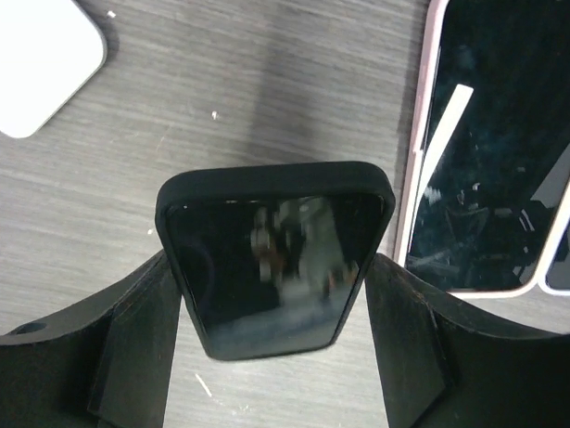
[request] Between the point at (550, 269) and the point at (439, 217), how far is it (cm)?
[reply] 7.2 centimetres
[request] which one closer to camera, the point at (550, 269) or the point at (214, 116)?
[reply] the point at (214, 116)
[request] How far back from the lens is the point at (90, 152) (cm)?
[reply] 17.2 centimetres
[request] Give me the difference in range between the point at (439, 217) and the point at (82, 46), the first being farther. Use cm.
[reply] 3.6 centimetres
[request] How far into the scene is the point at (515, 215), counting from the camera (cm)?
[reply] 17.7 centimetres
